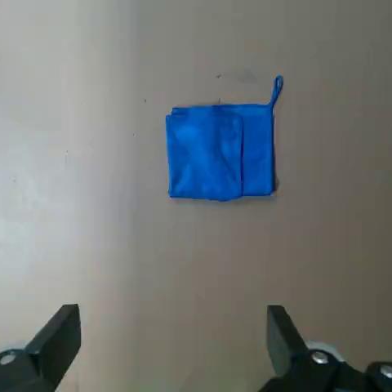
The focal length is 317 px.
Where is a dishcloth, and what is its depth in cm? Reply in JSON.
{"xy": [222, 152], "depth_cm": 50.5}
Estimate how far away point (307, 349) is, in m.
0.102
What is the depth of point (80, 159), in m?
0.528
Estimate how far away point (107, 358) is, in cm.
60.0
